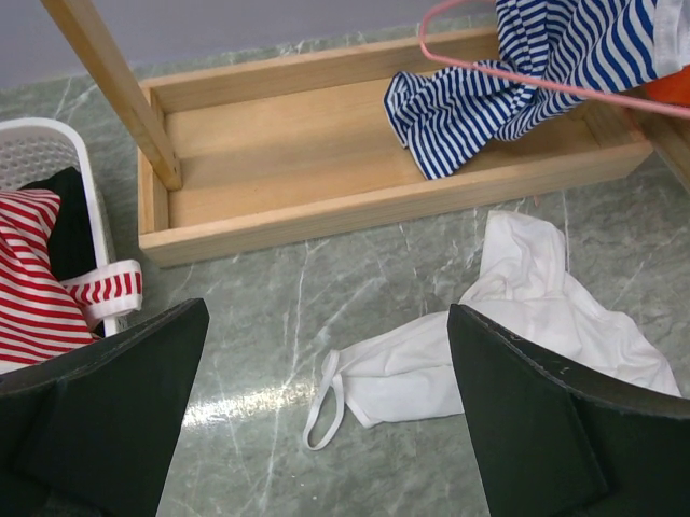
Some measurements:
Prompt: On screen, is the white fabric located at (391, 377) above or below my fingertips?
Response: The white fabric located at (391, 377) appears below the fingertips in the 2D image.

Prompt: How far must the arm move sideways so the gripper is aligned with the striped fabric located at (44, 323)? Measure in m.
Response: Maybe 0.219 m left.

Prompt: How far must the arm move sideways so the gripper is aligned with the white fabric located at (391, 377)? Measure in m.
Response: Maybe 0.051 m right.

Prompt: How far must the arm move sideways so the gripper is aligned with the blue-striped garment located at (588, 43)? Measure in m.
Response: Maybe 0.191 m right.

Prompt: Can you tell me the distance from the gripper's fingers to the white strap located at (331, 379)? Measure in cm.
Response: roughly 25.3 cm

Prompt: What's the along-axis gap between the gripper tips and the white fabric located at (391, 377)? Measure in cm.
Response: Still 9.2 cm.

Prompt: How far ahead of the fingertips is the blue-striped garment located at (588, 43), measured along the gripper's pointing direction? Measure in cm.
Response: Around 25.5 cm to go.

